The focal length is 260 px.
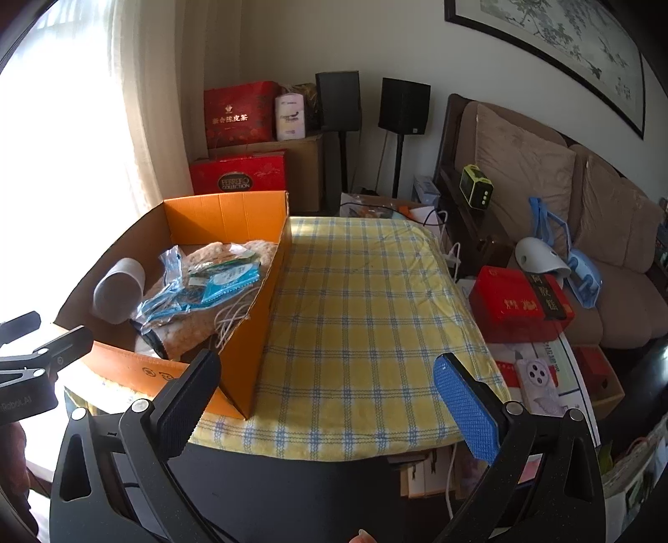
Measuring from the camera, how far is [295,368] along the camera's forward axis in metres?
0.251

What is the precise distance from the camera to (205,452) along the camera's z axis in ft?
0.612

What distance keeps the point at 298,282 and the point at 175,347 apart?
0.615 feet

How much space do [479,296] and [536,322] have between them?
121 mm

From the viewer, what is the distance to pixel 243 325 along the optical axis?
0.606ft

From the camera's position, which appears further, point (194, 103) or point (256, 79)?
point (256, 79)

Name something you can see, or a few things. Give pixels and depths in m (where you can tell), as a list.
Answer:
- sofa (542, 175)
- yellow checked tablecloth (368, 309): 0.317 m
- cardboard box (251, 333): 0.203 m

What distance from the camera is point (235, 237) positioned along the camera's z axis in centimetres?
41.7

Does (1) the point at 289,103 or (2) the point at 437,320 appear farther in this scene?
(1) the point at 289,103

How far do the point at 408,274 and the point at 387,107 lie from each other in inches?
31.48

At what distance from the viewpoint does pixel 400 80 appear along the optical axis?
0.706 metres

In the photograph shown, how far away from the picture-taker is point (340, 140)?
0.878 m

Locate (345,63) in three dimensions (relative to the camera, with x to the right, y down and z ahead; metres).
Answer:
(0.073, -0.885, 0.792)

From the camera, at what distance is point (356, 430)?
19.8 cm

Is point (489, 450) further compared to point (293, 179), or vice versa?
point (293, 179)

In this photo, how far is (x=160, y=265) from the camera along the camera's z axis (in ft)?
1.241

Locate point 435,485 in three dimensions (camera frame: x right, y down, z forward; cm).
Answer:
(20.4, 39.5, 33.5)

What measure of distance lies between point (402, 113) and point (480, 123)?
325 millimetres
